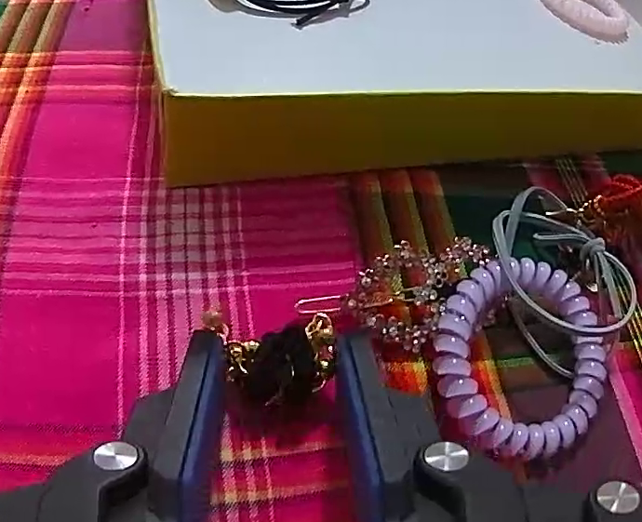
Estimate the real-world distance between the point at (276, 78) and the point at (34, 450). Reply in plain English. 14.1 cm or so.
Point to a yellow box, then give the depth in centimeters. (459, 115), 16.0 cm
Which of the point at (380, 300) and the point at (634, 241) is the camera farther from? Reply in plain English. The point at (634, 241), it's more distant.
